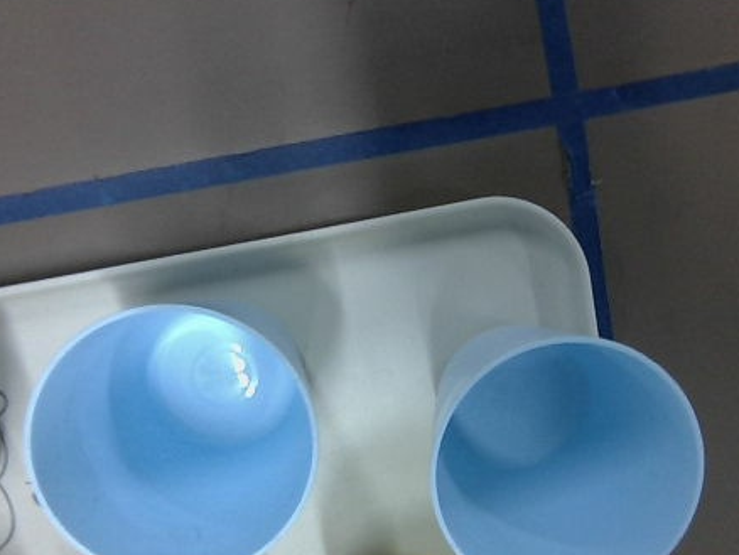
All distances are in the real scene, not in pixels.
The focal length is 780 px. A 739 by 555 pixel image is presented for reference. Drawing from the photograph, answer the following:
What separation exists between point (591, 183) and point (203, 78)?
14.5 centimetres

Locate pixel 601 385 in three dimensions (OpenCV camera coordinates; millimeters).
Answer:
(82, 38, 272)

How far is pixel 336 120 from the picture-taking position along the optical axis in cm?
28.6

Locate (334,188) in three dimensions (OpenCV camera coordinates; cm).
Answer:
(-1.2, -3.2, 28.8)

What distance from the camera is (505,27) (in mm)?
283

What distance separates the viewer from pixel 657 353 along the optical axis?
0.296 m

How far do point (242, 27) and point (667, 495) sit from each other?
209mm

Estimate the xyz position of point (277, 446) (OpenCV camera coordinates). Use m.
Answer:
(-0.032, 0.060, 0.275)

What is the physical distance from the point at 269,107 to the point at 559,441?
0.536ft

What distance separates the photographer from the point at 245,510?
239 millimetres

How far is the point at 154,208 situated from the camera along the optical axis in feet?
0.941

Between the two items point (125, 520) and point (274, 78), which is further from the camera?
point (274, 78)

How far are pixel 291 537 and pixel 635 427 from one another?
5.39 inches

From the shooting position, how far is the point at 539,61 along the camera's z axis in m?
0.284

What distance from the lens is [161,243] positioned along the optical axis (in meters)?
0.288

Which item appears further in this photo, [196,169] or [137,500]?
[196,169]

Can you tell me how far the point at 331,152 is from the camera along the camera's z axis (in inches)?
11.28

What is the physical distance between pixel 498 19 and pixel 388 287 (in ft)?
0.339

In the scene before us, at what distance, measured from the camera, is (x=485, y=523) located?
0.246m

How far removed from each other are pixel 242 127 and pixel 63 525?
14.7 cm

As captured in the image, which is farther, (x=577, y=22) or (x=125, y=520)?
(x=577, y=22)
